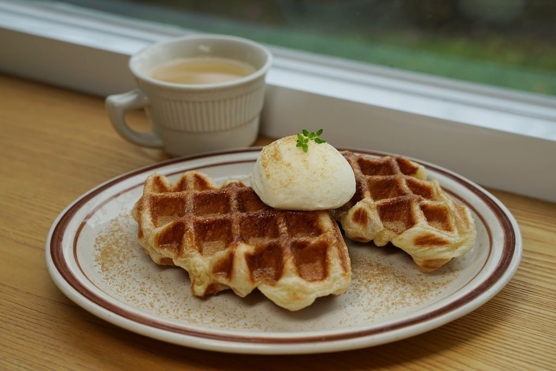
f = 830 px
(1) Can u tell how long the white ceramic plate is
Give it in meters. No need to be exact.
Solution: Around 0.24 metres, longest side.
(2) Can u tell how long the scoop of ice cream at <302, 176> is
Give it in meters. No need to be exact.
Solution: Around 0.06 metres, longest side.
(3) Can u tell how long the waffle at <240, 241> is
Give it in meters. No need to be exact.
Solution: Around 0.12 metres, longest side.
